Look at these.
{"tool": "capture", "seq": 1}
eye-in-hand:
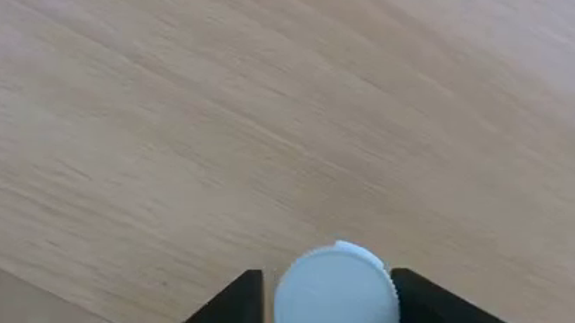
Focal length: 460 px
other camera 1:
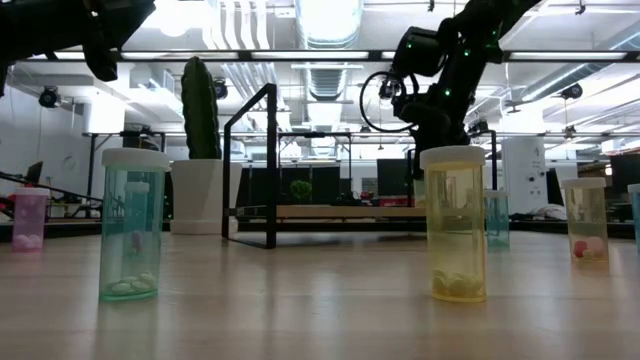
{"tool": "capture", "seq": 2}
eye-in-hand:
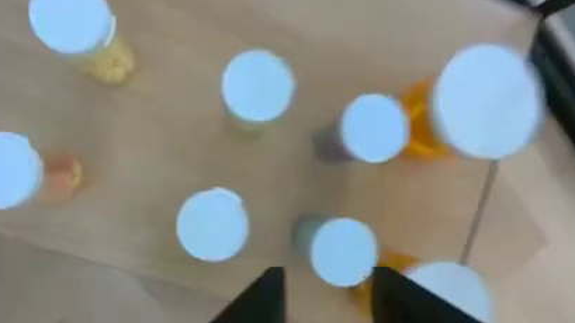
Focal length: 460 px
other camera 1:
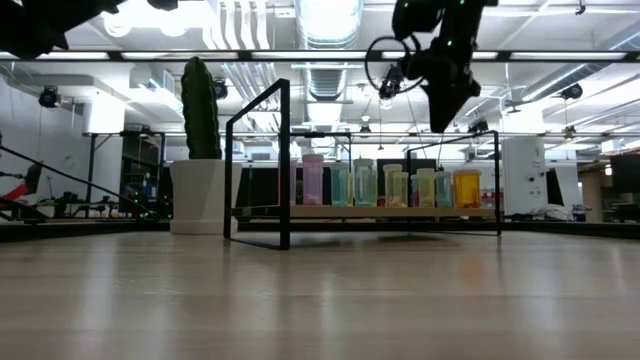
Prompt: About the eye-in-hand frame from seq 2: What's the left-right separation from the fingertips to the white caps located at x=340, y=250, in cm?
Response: 0.7 cm right

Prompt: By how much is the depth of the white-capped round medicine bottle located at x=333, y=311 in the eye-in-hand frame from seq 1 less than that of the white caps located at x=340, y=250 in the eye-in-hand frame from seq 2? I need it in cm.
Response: 8.0 cm

